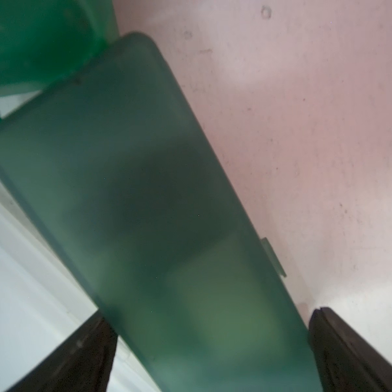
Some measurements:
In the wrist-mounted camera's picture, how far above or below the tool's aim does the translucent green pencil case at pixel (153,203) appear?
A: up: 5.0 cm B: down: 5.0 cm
A
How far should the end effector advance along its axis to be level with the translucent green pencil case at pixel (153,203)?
0.7 cm.
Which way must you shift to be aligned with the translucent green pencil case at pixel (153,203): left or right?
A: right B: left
B
